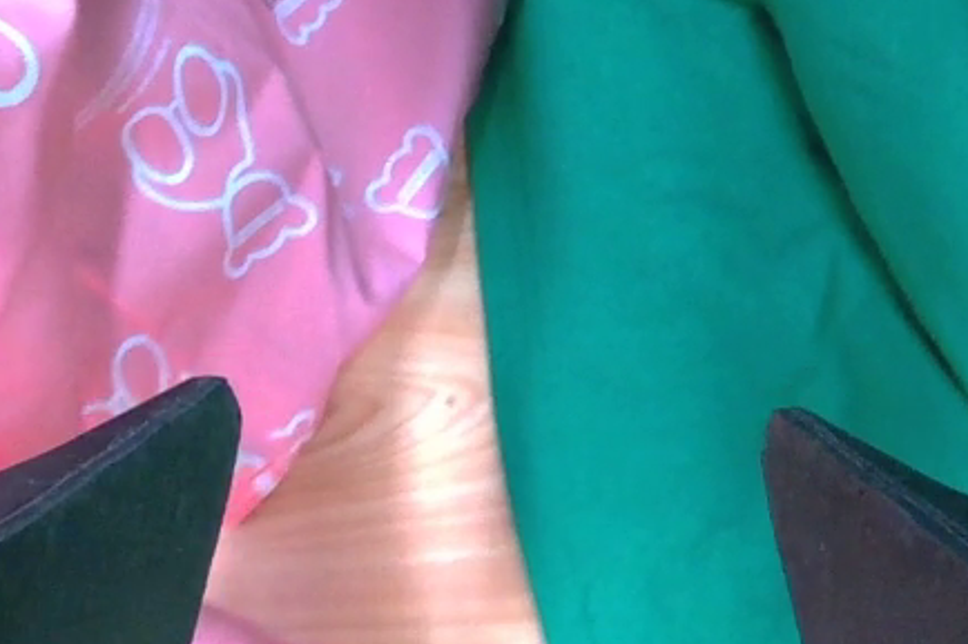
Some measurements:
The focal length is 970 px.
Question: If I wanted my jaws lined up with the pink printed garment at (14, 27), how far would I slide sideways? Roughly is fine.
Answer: 66 mm left

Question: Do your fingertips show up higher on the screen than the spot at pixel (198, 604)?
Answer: Yes

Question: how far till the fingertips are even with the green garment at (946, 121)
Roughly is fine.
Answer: Roughly 103 mm

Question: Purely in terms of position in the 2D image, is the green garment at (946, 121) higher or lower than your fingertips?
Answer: Higher

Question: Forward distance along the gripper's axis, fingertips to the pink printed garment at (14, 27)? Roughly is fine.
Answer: Roughly 32 mm

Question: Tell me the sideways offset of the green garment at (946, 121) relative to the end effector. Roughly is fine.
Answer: 110 mm right

